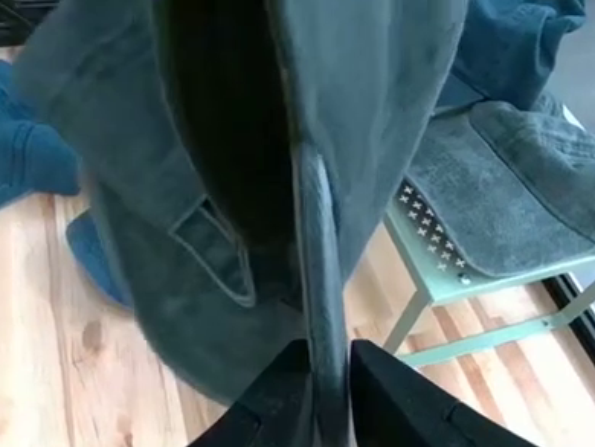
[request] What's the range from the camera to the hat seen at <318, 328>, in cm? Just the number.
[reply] 9.4
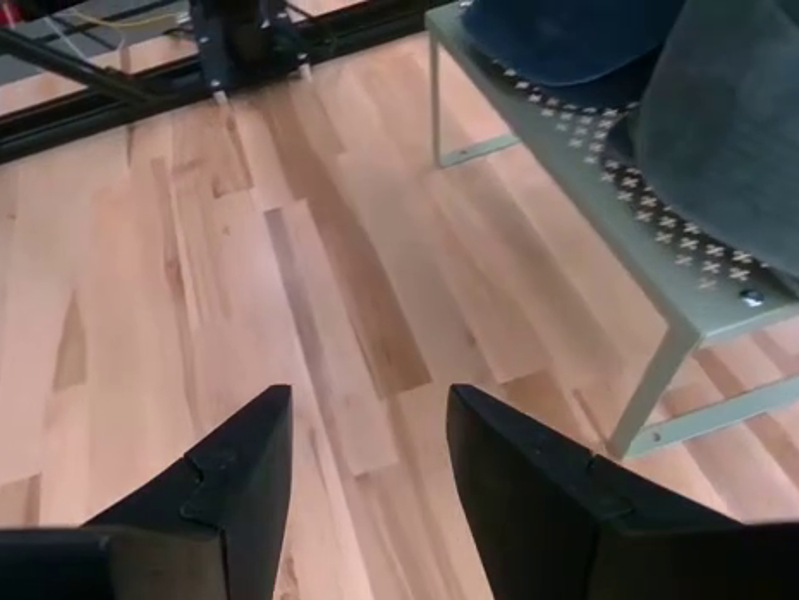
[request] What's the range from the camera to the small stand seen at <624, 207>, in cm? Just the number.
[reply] 28.9
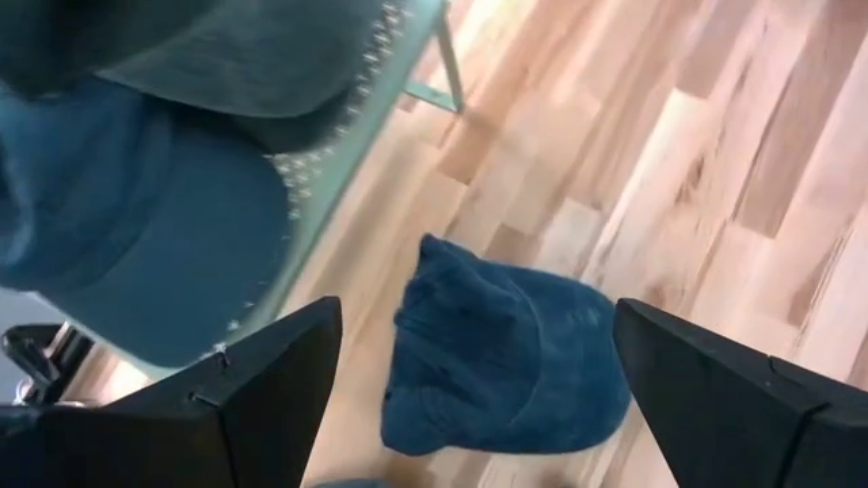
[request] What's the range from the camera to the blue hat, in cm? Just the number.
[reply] 35.5
